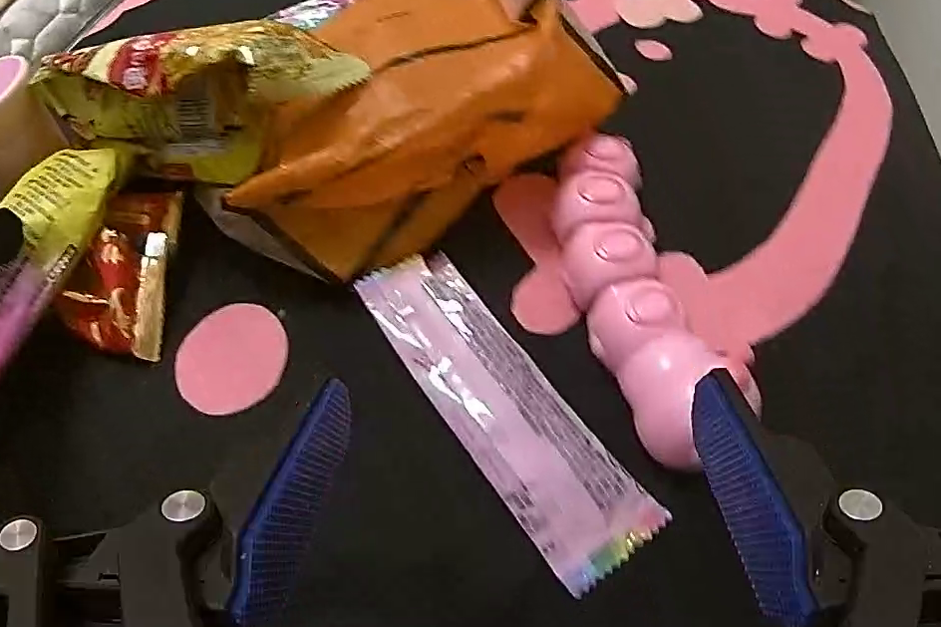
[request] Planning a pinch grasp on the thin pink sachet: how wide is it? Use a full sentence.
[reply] Edge to edge, the thin pink sachet spans 3.2 centimeters.
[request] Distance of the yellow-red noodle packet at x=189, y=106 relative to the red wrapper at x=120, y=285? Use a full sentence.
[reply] Going straight from the red wrapper to the yellow-red noodle packet covers 6.9 centimeters.
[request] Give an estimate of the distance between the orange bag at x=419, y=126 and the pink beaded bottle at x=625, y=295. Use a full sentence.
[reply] The distance from the orange bag to the pink beaded bottle is 8.3 centimeters.
